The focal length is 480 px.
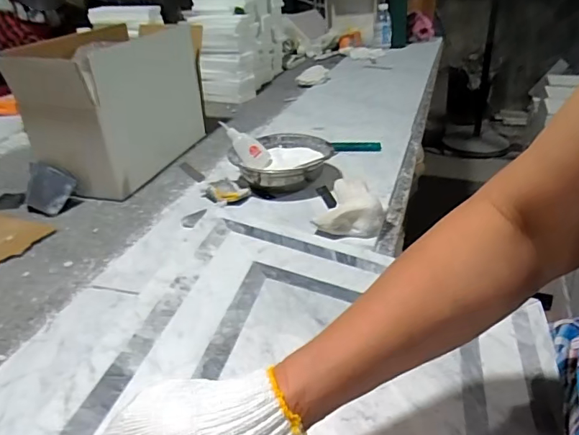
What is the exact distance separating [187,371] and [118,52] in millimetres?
646

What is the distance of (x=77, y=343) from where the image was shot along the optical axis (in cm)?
47.5

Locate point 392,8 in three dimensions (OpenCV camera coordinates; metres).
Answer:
(0.422, -0.856, 1.956)

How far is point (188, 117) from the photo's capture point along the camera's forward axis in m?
1.03

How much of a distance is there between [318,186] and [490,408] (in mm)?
460

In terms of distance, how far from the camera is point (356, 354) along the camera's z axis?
0.903ft

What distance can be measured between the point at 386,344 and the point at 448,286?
0.180ft

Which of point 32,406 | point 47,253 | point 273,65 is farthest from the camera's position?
point 273,65

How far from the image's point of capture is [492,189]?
1.090 feet

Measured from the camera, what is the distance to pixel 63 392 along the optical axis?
1.144 feet

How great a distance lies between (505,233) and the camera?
309 mm

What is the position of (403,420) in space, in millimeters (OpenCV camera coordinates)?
(91, 161, 378)

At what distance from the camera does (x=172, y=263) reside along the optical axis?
0.49 meters

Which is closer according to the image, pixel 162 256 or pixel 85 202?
pixel 162 256

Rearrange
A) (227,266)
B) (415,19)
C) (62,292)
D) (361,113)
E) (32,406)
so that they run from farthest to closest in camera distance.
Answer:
(415,19), (361,113), (62,292), (227,266), (32,406)

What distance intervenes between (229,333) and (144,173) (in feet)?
2.24

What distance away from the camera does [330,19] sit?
2.11m

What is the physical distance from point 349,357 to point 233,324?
180mm

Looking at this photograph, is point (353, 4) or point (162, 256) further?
point (353, 4)

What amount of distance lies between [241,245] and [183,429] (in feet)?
0.97

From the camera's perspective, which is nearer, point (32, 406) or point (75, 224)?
point (32, 406)

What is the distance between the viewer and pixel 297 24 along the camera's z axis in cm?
203.8

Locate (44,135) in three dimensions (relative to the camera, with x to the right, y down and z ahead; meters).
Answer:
(-0.384, -0.128, 0.765)
